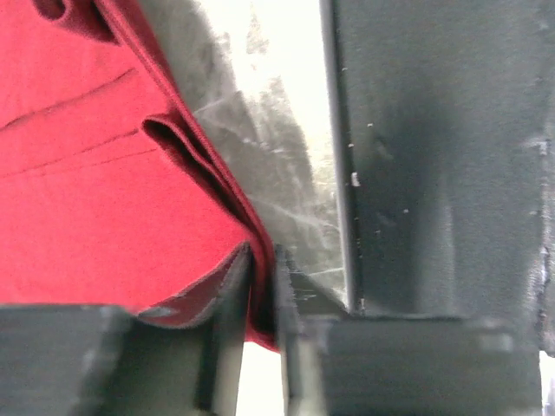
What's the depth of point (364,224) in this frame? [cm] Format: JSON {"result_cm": 13.5}
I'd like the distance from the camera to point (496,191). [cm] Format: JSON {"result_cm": 11.0}
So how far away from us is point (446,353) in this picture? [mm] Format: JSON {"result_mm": 31}
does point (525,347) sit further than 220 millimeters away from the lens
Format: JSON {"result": false}
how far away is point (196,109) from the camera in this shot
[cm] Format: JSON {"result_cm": 16.2}
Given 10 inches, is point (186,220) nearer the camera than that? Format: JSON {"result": true}
